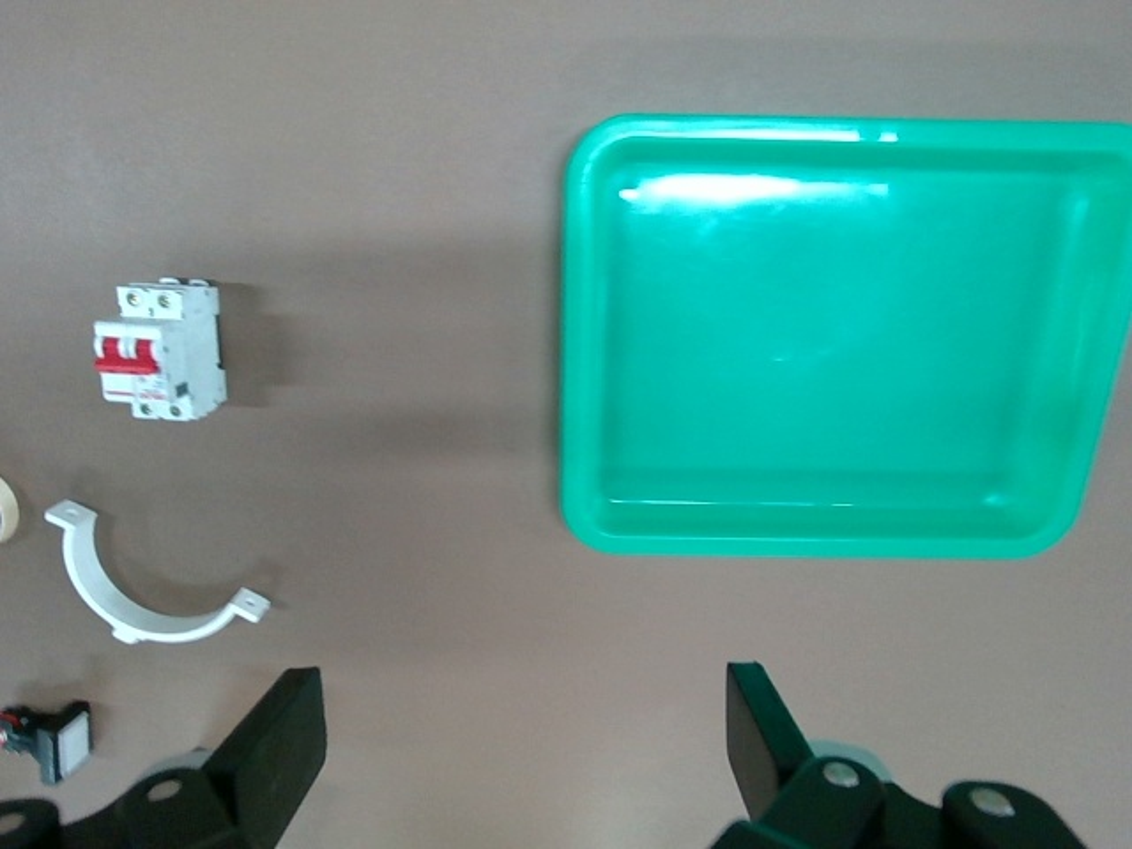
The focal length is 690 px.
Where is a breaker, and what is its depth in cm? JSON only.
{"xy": [160, 363], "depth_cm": 37.2}
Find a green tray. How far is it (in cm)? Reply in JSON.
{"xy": [842, 328], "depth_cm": 42.5}
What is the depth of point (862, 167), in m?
0.395
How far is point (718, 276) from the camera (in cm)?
41.6
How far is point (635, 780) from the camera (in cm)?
53.8
